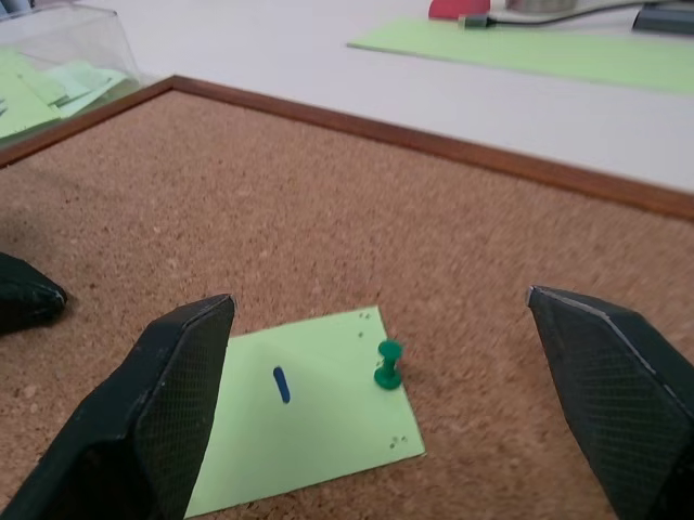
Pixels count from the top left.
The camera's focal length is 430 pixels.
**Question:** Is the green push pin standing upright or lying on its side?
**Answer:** The green push pin is standing upright.

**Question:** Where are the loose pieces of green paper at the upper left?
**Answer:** They are in a clear container next to the framed board.

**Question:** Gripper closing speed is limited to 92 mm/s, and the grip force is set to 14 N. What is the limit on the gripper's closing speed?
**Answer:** The gripper's closing speed is limited to 92 mm/s.

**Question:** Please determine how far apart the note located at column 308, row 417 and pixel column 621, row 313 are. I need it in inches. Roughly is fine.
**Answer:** 3 inches

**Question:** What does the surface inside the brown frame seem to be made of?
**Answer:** Cork

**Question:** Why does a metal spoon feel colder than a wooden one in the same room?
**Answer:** Metal conducts heat away from your hand faster than wood does.

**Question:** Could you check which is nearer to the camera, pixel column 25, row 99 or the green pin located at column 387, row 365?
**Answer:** the green pin located at column 387, row 365

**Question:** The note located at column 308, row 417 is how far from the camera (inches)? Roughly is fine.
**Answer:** 5 inches

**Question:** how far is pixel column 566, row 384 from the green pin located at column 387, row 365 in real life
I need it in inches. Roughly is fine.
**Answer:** 2 inches

